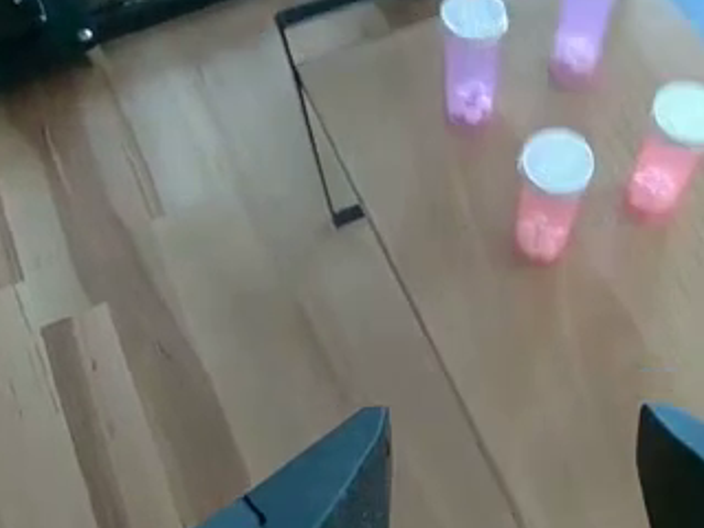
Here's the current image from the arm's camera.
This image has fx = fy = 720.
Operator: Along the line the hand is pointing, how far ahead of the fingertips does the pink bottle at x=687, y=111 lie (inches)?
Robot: 7.3
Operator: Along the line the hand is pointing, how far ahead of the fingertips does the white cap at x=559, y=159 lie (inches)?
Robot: 6.7
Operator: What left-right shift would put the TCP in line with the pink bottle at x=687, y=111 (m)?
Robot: right by 0.077
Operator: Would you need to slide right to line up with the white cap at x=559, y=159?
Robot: yes
